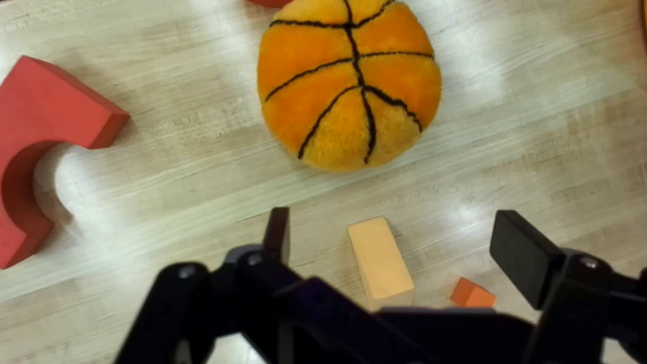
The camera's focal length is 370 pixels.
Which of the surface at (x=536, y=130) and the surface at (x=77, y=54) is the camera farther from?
the surface at (x=536, y=130)

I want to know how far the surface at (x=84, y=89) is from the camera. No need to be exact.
approx. 29cm

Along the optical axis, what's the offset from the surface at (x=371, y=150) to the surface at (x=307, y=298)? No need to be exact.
approx. -16cm

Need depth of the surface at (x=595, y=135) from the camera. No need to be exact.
approx. 37cm

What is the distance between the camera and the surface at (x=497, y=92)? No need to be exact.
approx. 35cm

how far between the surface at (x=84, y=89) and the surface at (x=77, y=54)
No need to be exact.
approx. 4cm

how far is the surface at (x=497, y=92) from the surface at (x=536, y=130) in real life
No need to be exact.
approx. 5cm

